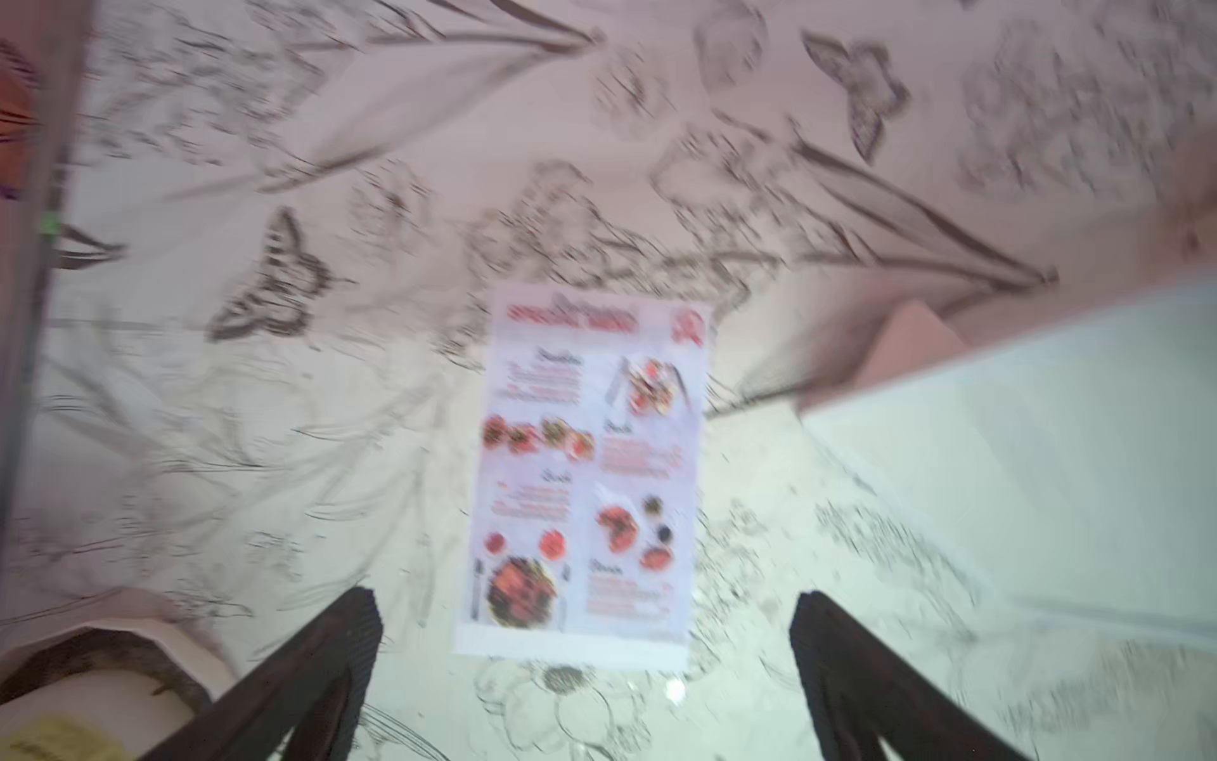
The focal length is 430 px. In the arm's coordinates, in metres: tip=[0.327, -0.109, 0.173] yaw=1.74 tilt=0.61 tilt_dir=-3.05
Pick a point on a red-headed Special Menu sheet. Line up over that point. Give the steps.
Red-headed Special Menu sheet: at (587, 474)
Where the gripper would land: (576, 502)
Offset right in the image ~ 0.008 m
Offset up in the image ~ 0.016 m
Image right, in the arm's axes = (cos(yaw), sin(yaw)) = (cos(1.74), sin(1.74)) = (-0.168, 0.986)
Image up, in the arm's axes = (-sin(yaw), cos(yaw)) = (-0.986, -0.168)
Move = offset right * image right + offset up * image up = 0.008 * (-0.168, 0.986) + 0.016 * (-0.986, -0.168) = (-0.017, 0.005) m
Goal = tip + move = (0.327, -0.109) + (-0.017, 0.005) = (0.310, -0.104) m
Length of the move = sqrt((-0.017)**2 + 0.005**2) = 0.018 m
Lined up before the move (within 0.02 m)? 0.018 < 0.02, so yes
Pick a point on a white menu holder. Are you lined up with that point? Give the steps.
White menu holder: at (1053, 474)
Where the gripper would land: (576, 502)
Offset right in the image ~ 0.205 m
Offset up in the image ~ 0.022 m
Image right, in the arm's axes = (cos(yaw), sin(yaw)) = (cos(1.74), sin(1.74)) = (-0.168, 0.986)
Image up, in the arm's axes = (-sin(yaw), cos(yaw)) = (-0.986, -0.168)
Move = offset right * image right + offset up * image up = 0.205 * (-0.168, 0.986) + 0.022 * (-0.986, -0.168) = (-0.056, 0.198) m
Goal = tip + move = (0.327, -0.109) + (-0.056, 0.198) = (0.271, 0.089) m
Length of the move = sqrt((-0.056)**2 + 0.198**2) = 0.206 m
Lined up (within 0.02 m)? 0.206 >= 0.02, so no
